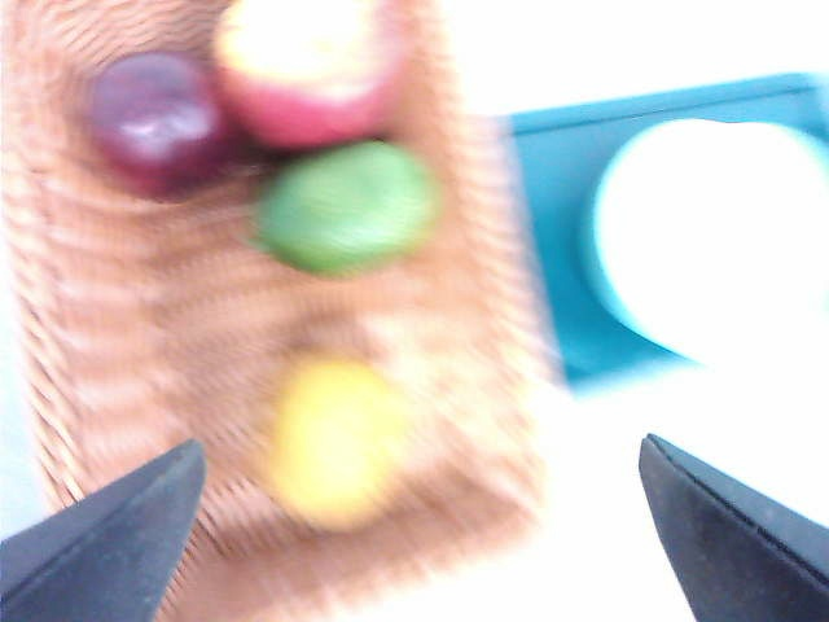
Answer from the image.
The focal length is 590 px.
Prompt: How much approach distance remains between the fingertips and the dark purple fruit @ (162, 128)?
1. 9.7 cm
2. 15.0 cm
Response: 2

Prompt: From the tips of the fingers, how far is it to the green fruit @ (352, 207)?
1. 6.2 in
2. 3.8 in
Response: 1

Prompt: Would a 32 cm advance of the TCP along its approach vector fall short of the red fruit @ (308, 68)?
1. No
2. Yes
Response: 1

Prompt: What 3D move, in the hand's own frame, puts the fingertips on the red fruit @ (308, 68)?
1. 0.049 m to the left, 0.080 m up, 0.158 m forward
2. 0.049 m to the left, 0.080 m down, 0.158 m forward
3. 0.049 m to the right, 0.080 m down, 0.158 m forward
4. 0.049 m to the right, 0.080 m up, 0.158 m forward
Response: 1

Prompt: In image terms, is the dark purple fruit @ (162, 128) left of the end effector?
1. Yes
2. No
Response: 1

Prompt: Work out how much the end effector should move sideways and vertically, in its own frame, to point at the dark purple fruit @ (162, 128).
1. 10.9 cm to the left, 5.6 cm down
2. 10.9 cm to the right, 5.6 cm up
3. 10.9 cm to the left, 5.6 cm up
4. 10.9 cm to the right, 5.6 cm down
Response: 3

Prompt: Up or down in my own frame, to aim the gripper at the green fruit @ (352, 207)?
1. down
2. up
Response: 2

